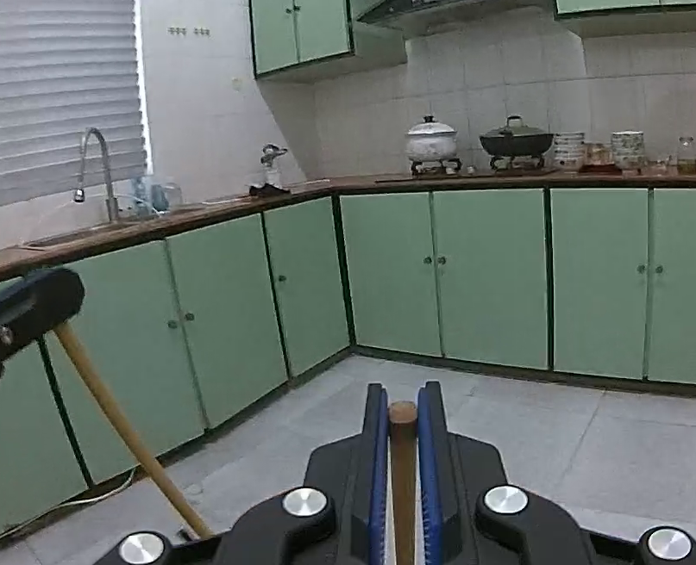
- How far would I have to move to get from point (349,137) to point (521,47) in a straight line?
(a) 0.5 m (b) 1.1 m (c) 0.7 m
- b
- What distance is point (90,307) from the camera at?
(a) 1.4 m (b) 2.9 m (c) 2.0 m
- a
- Please tell me whether point (521,47) or point (349,137) is farther from the camera.
(a) point (349,137) (b) point (521,47)
- a
